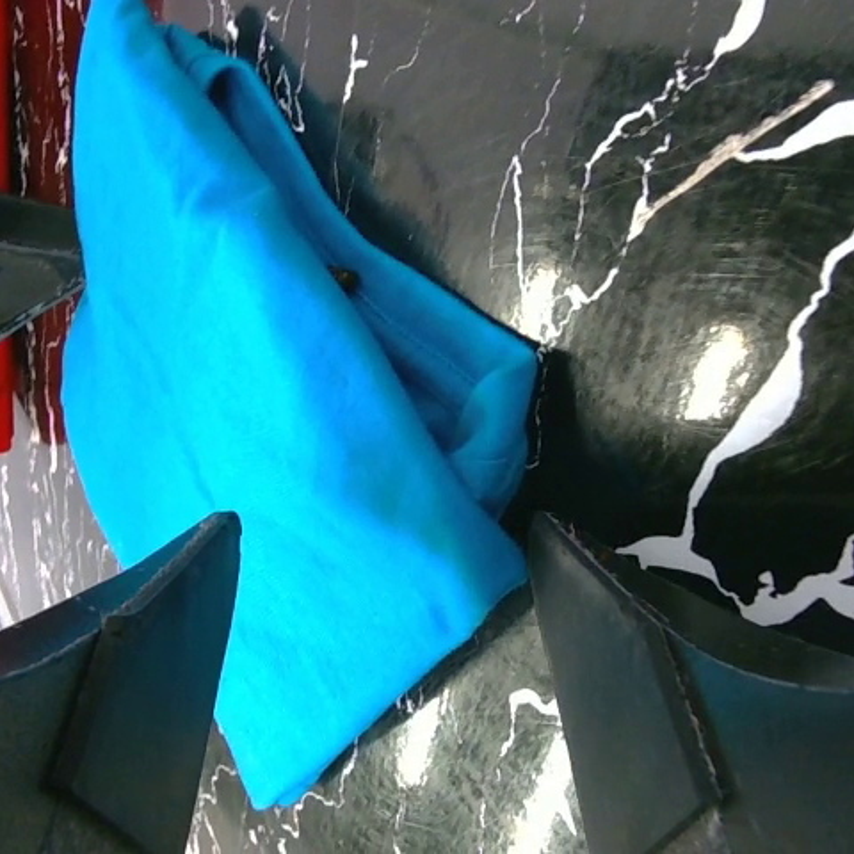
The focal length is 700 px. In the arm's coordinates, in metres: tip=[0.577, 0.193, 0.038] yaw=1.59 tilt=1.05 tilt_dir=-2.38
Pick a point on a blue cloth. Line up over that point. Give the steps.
Blue cloth: at (354, 422)
Going straight down, the gripper lands at: (401, 520)
Gap right in the image ≈ -0.014 m
Gap up in the image ≈ 0.020 m
Image right, in the arm's axes = (cos(yaw), sin(yaw)) = (cos(1.59), sin(1.59)) = (-0.019, 1.000)
Image up, in the arm's axes = (-sin(yaw), cos(yaw)) = (-1.000, -0.019)
Move = gap right · image right + gap up · image up = -0.014 · (-0.019, 1.000) + 0.020 · (-1.000, -0.019) = (-0.020, -0.014) m
Target = tip + move = (0.577, 0.193) + (-0.020, -0.014) = (0.557, 0.179) m
Length of the move = √((-0.020)² + (-0.014)²) = 0.024 m
Lined up to begin with (within 0.02 m)? 0.024 ≥ 0.02, so no
